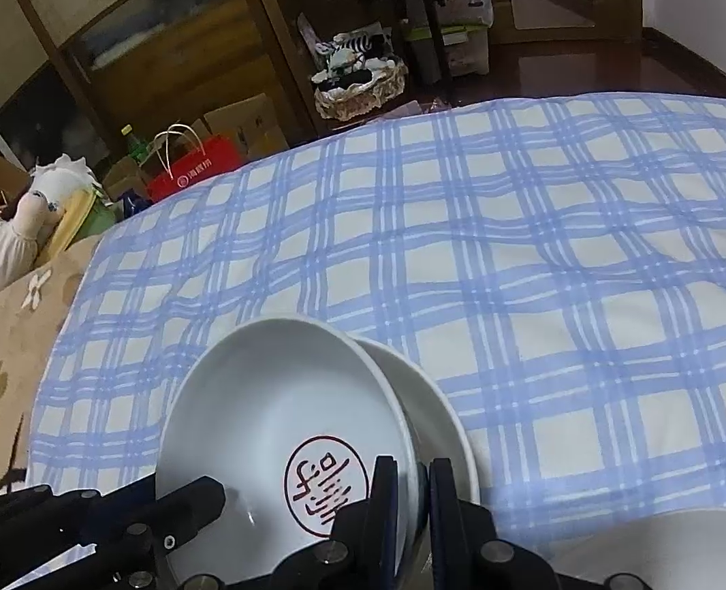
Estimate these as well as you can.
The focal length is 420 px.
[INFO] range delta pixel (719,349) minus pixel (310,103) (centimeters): -104.8
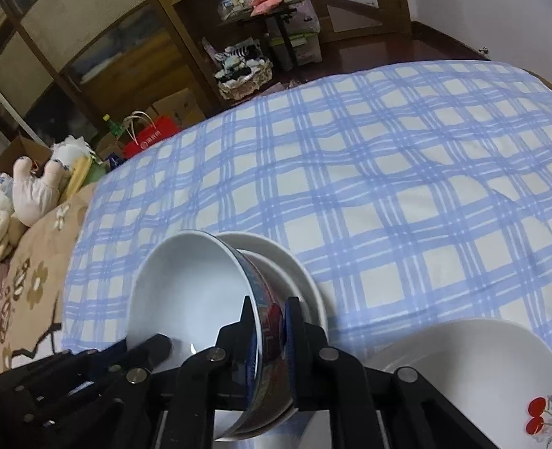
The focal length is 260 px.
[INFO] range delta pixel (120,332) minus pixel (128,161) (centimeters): -19.3
